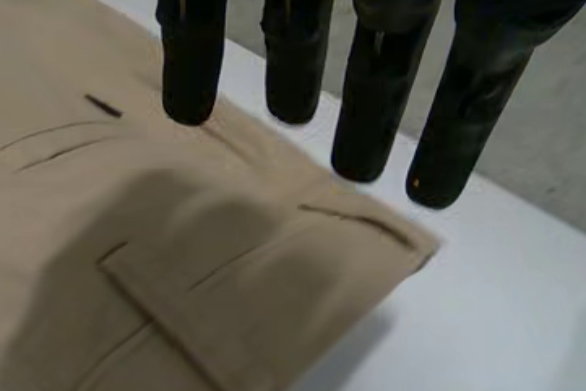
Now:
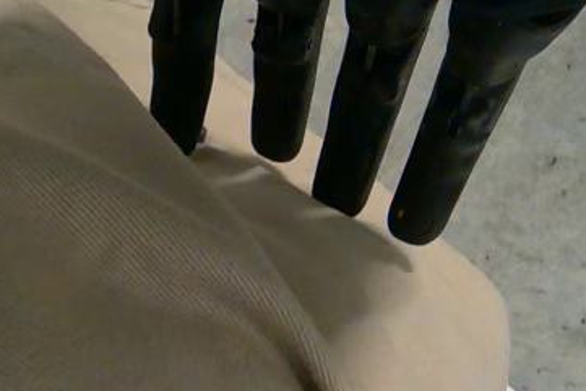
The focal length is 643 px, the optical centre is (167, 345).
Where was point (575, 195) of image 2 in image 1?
out of view
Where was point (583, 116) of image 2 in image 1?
out of view
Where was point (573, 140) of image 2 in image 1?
out of view
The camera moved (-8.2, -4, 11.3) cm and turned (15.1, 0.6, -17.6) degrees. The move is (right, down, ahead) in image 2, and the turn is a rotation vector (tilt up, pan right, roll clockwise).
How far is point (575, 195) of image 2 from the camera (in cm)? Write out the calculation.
Match in image 1: out of view, so can't triangulate
Depth by eye ~ 49.6 cm
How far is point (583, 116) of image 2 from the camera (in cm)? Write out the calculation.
Match in image 1: out of view, so can't triangulate
Depth by eye ~ 49.0 cm
